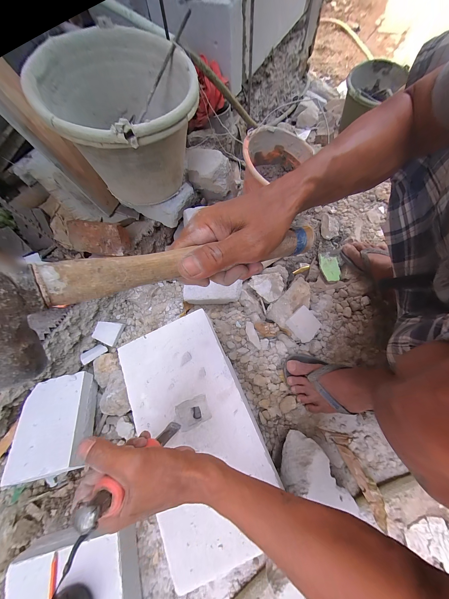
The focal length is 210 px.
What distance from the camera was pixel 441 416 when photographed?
0.129 metres

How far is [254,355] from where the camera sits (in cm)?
54.0

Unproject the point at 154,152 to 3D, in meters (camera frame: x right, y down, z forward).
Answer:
(-0.131, -0.273, 0.385)

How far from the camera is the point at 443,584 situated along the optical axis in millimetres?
183

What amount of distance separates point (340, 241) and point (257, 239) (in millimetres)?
633

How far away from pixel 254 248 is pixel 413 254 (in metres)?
0.372

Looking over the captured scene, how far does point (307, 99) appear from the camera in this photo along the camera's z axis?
3.424ft

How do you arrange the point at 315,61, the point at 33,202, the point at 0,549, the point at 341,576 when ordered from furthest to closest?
the point at 315,61
the point at 33,202
the point at 0,549
the point at 341,576

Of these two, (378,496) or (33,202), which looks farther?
(33,202)

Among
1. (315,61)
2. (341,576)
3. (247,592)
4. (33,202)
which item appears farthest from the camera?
(315,61)

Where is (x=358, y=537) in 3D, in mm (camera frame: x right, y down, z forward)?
(134, 238, 207)

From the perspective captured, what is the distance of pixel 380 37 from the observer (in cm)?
147.4

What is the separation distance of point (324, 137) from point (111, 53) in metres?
0.912

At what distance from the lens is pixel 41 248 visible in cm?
61.1

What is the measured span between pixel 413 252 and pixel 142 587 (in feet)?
2.737

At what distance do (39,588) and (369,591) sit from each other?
1.767ft

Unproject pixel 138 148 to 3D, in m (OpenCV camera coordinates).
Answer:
(-0.150, -0.264, 0.363)

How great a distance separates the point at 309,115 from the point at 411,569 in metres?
1.438

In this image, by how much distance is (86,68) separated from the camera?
40.9 centimetres

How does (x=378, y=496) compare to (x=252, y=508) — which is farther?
(x=378, y=496)

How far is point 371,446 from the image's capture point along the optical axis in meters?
0.471

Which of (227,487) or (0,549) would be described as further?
(0,549)

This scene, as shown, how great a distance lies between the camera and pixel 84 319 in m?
0.566
